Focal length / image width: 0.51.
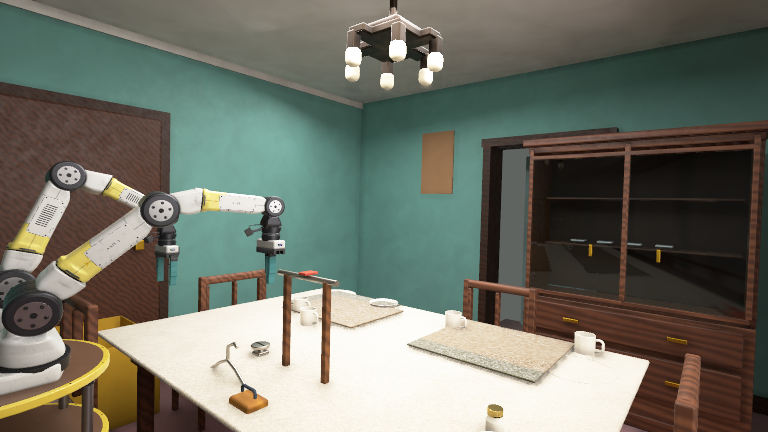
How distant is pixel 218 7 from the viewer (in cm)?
272.4

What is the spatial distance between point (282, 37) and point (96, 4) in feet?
4.055

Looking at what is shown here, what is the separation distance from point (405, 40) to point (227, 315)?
5.541 feet

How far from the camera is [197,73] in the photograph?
358.3cm

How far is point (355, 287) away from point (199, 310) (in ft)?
9.976

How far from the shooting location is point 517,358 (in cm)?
162.8

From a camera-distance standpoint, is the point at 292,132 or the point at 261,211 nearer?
the point at 261,211

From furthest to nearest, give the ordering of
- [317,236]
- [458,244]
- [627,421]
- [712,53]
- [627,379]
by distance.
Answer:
[317,236]
[458,244]
[712,53]
[627,421]
[627,379]

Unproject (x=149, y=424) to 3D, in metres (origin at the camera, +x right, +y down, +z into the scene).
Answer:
(-1.102, 0.979, 1.887)

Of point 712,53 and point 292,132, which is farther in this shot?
point 292,132

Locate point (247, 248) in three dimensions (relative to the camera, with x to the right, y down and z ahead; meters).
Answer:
(-1.371, 0.326, 4.033)

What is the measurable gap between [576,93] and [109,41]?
3.854m

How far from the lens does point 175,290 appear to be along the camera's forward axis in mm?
3506

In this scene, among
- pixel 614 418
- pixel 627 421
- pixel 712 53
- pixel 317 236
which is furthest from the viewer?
pixel 317 236

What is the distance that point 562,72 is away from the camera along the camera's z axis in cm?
366.1

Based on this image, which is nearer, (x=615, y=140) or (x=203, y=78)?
(x=615, y=140)

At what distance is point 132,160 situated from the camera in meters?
3.175

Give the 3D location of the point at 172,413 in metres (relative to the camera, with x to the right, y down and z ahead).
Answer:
(-1.376, 1.285, 2.613)

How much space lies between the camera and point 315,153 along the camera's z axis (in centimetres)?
466.9

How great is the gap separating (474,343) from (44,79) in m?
3.287

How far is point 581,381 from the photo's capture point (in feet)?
4.790

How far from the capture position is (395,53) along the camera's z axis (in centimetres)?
171.8

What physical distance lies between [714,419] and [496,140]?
8.692 feet
